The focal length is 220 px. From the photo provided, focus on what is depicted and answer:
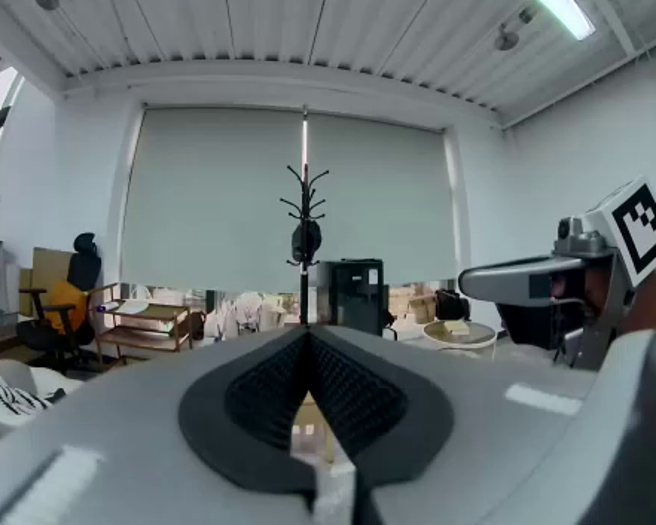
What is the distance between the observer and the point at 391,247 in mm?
2370

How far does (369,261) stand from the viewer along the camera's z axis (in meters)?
1.649

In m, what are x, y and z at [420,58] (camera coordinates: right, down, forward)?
(0.999, -2.015, 1.632)

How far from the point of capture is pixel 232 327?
5.994 feet

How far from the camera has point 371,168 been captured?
7.484 ft

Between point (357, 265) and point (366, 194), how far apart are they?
101.4cm

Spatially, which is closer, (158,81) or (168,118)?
(158,81)

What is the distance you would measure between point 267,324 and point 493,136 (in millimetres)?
3744

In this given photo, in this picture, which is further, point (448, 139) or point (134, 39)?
point (448, 139)

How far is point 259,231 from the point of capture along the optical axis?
205.9 centimetres

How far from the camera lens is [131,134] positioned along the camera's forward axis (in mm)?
1595

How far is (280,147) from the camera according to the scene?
205.3 cm

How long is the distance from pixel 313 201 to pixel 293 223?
29.6cm

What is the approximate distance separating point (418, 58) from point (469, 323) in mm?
2639

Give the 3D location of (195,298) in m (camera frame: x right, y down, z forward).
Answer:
(-1.491, 0.454, 2.363)

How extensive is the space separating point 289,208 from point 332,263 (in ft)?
2.804

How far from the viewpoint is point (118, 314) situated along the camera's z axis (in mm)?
1243

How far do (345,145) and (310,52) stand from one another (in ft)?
3.390

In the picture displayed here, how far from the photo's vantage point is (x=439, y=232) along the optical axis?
2.526 metres

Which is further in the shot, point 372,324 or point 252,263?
point 252,263

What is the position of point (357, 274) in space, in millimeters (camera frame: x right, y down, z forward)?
(210, 87, 1613)
